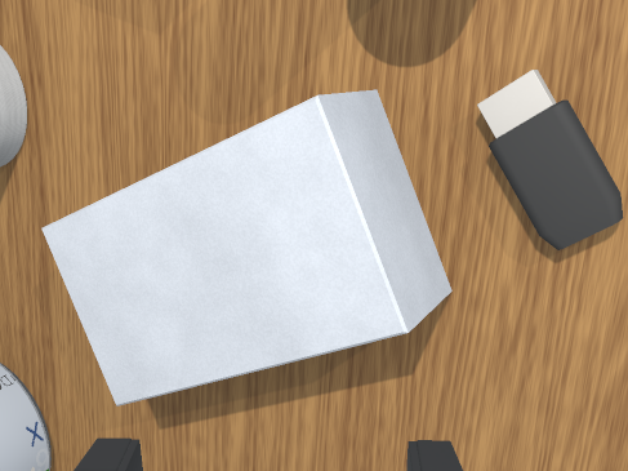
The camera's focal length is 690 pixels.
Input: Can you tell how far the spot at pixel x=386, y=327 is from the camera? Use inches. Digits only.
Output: 7.2
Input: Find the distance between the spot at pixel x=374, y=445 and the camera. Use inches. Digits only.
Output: 9.6
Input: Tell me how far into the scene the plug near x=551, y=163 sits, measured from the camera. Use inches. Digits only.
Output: 7.2
